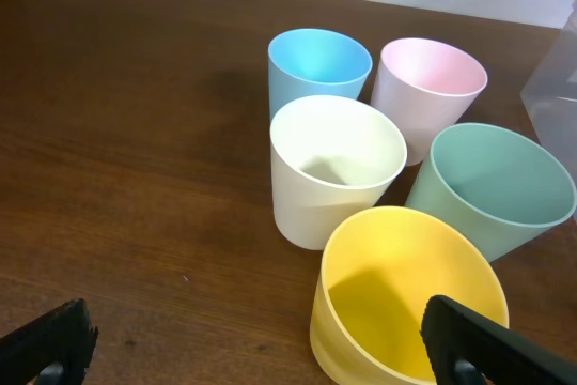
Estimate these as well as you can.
| gripper move toward the pink cup near (433,79) | right 5.6in, then up 1.2in, then forward 9.0in |
| tool tip to the yellow cup near (400,258) along axis | 3.1in |
| left or right the blue cup near (318,60) | right |
| the teal cup near (494,186) sideways correction | right 6.1in |
